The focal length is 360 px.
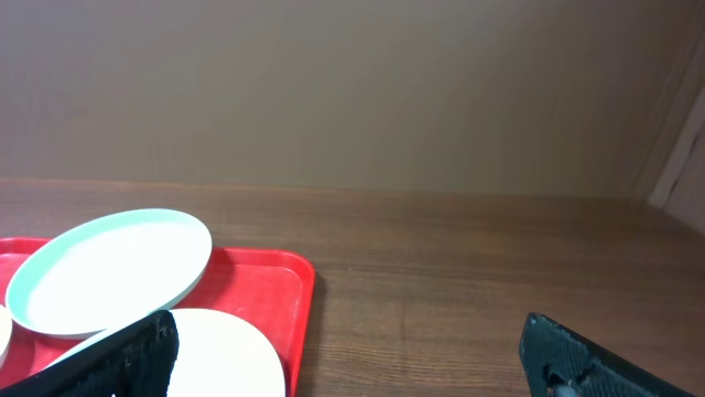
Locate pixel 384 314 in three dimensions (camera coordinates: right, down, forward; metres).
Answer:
(0.035, 0.117, 0.355)

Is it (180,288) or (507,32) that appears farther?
(507,32)

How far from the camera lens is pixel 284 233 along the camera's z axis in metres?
0.486

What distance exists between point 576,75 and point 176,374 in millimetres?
630

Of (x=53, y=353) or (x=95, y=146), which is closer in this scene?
(x=53, y=353)

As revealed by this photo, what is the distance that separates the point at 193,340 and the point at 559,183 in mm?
601

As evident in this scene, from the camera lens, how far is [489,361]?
0.309m

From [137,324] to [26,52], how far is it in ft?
2.225

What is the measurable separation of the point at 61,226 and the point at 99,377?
536mm

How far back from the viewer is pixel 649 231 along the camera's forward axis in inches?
21.05

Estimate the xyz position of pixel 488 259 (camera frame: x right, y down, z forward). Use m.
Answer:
(0.175, 0.079, 0.448)

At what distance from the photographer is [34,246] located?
0.419 metres

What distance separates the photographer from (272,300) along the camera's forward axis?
363mm

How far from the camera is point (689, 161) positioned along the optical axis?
0.554 m

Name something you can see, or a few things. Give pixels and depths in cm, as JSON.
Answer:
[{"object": "red tray", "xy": [253, 285], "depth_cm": 38.3}]

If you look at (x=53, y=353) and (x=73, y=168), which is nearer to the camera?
(x=53, y=353)

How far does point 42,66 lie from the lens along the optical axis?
0.545 m

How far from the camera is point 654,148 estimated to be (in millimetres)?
578
